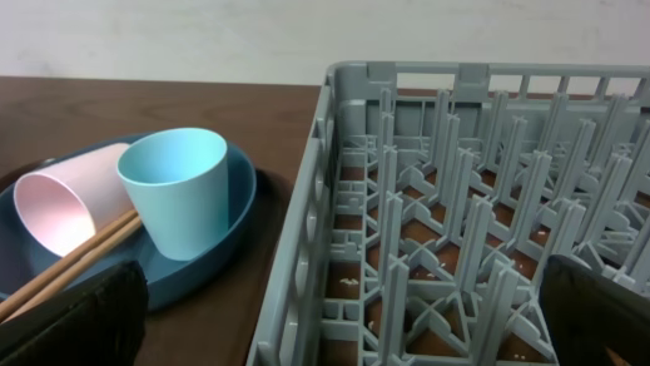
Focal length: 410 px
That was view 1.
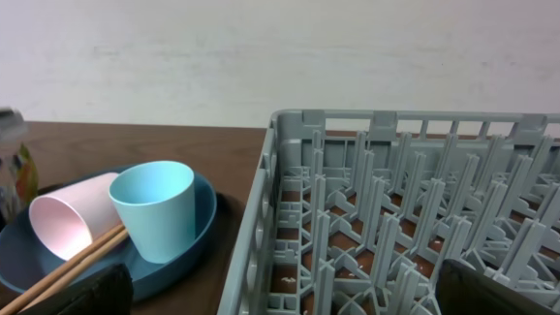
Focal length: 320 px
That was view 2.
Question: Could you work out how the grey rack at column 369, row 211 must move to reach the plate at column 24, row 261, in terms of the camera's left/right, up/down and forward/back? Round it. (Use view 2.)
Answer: 33 cm to the left, 5 cm down, 1 cm back

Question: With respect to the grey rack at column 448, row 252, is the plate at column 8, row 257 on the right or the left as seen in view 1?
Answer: left

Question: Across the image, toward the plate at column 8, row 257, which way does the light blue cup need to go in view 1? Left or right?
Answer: left

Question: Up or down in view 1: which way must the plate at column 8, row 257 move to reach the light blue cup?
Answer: up

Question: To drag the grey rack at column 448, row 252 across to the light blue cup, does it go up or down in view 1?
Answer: up

